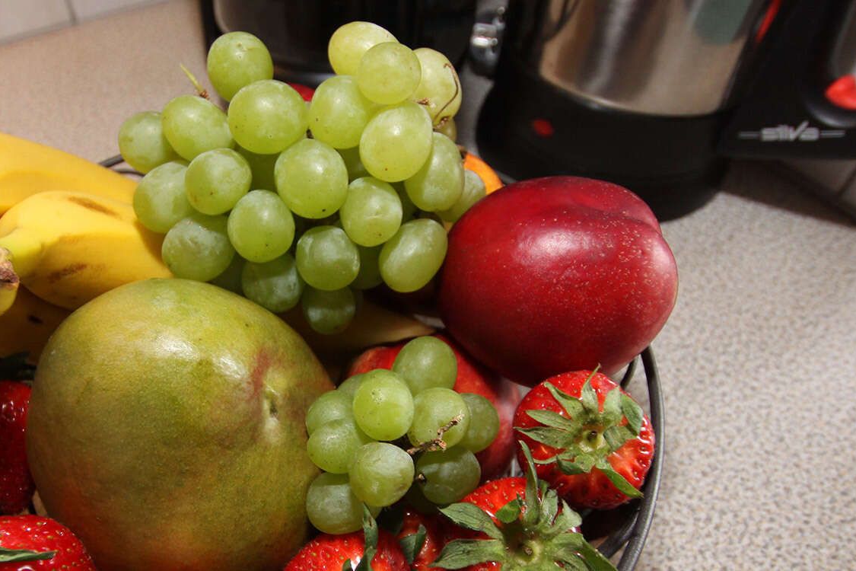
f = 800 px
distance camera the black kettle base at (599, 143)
roughly 39 cm
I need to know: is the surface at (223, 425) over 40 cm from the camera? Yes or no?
no
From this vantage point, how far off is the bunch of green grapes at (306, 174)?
roughly 25 cm
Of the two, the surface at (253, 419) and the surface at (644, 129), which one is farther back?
the surface at (644, 129)
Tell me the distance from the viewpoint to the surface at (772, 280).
roughly 40 cm
